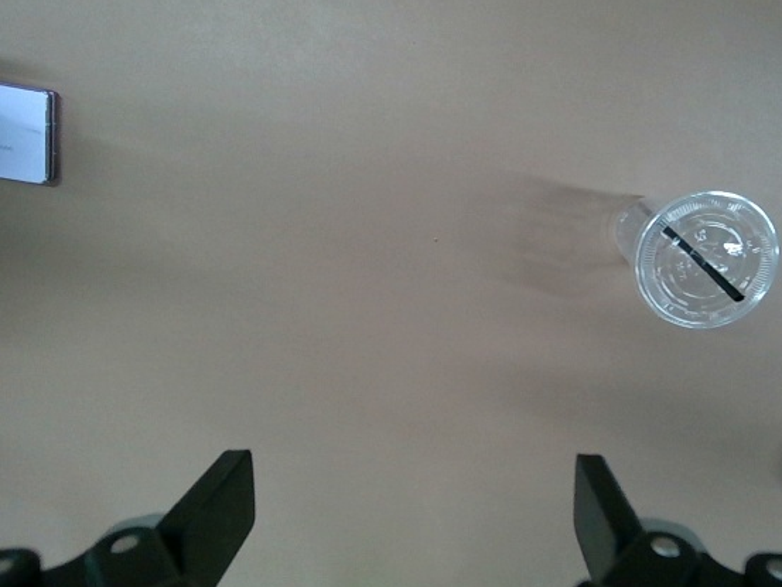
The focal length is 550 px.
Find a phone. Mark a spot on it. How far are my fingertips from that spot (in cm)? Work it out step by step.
Where the fingertips would meet: at (420, 467), depth ≈ 16.4 cm
Phone: at (30, 135), depth ≈ 49.7 cm
Forward = object depth - fingertip depth = 49.7 - 16.4 = 33.3 cm
Right of the fingertips ≈ -38.0 cm
Down from the fingertips ≈ -18.2 cm
Distance = √(forward² + right² + down²) = √(33.3² + (-38.0)² + (-18.2)²) = 53.7 cm
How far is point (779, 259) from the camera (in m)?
0.517
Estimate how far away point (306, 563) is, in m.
0.611
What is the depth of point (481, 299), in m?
0.535
